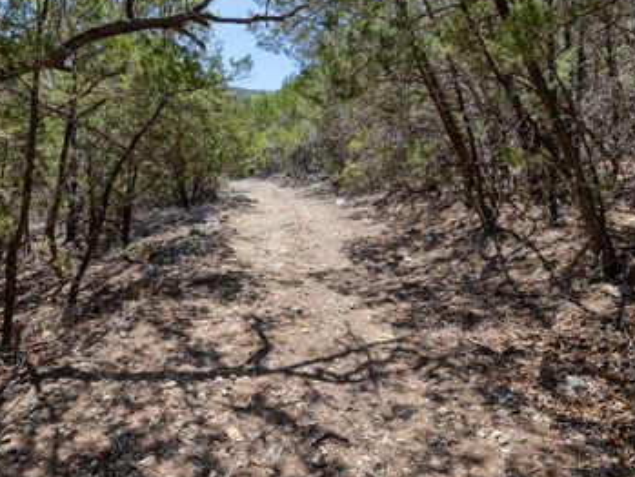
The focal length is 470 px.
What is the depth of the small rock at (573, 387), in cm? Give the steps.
Endpoints: (557, 386), (589, 386)
Real span ~ 26.3 cm
Span in pixels = 589 - 557 = 32 px
Distance = focal length * real span / span in pixels = 470 * 26.3 / 32 = 386.3 cm
